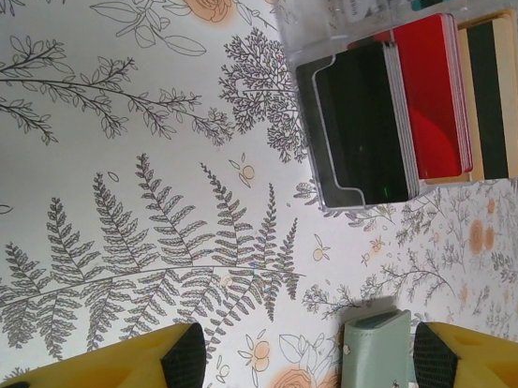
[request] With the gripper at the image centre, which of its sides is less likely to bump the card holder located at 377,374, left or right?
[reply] left
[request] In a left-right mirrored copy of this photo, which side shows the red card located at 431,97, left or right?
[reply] left
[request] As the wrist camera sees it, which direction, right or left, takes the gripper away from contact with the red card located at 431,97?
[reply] left
